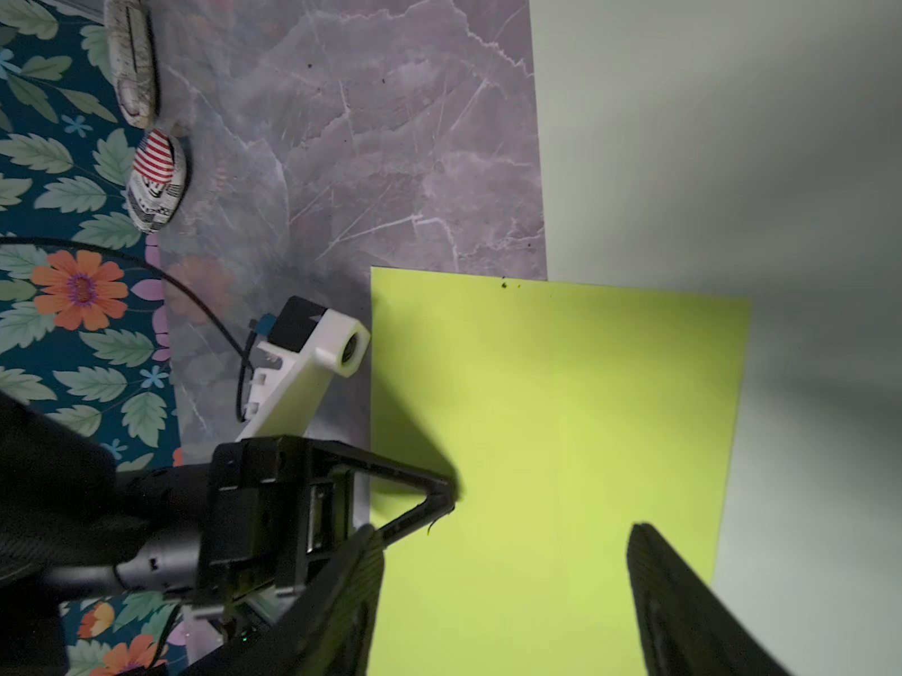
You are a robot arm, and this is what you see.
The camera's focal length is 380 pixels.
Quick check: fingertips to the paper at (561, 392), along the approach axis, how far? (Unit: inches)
about 3.1 inches

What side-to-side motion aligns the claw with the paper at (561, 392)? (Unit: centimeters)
2.9 centimeters right

